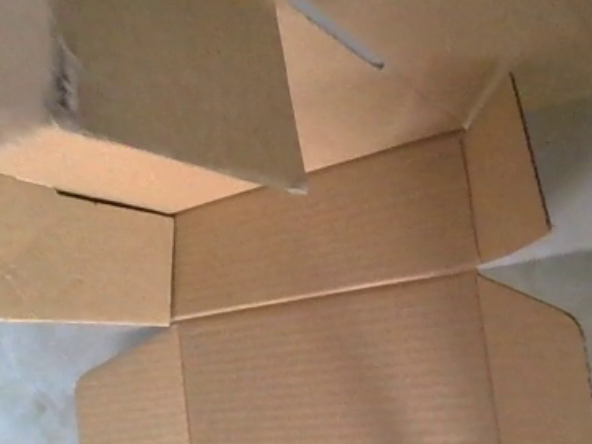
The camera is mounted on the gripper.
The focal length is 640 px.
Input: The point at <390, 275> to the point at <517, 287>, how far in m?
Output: 0.047m.
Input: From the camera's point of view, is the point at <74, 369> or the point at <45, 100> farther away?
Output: The point at <74, 369>.
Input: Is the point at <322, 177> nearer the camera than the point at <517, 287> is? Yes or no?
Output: No.
